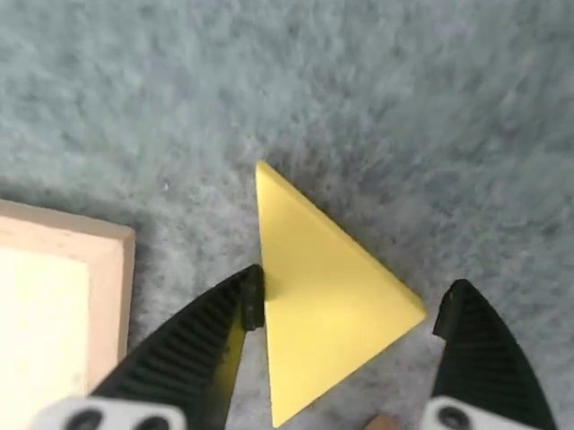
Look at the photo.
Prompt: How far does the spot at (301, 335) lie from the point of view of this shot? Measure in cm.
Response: about 12 cm

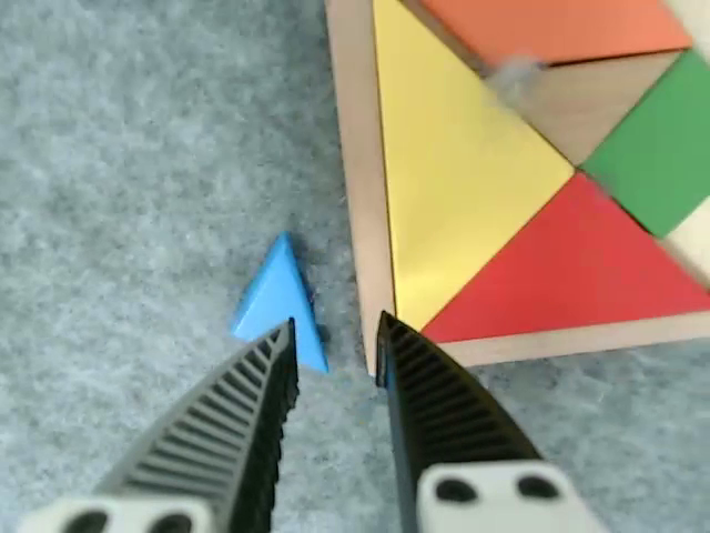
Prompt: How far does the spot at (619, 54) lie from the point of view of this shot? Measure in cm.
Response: about 12 cm

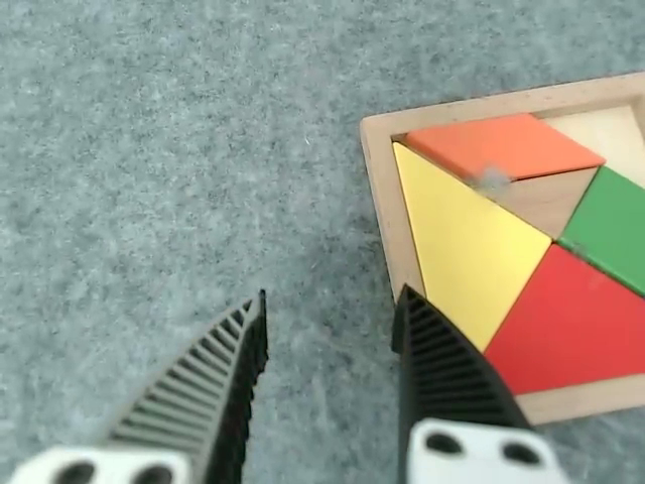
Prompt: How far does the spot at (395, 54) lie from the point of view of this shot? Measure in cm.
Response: about 20 cm

